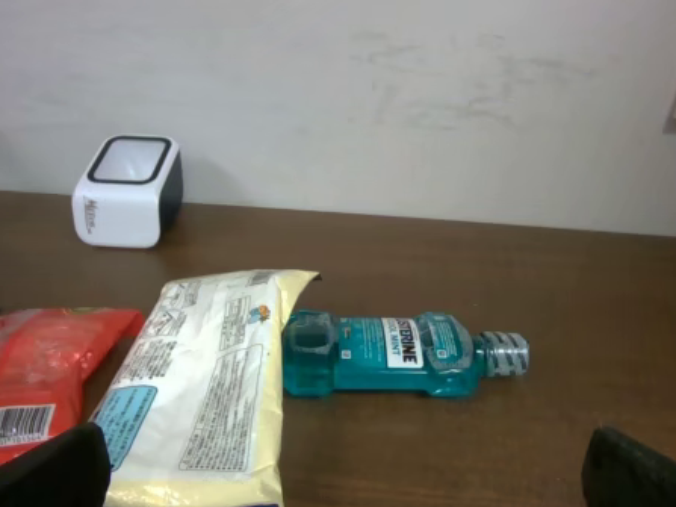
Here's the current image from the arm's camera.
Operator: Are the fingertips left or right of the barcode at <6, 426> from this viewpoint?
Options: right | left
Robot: right
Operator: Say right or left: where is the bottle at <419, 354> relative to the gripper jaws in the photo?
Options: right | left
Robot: right
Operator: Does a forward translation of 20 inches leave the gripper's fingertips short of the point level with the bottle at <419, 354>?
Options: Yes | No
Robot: No
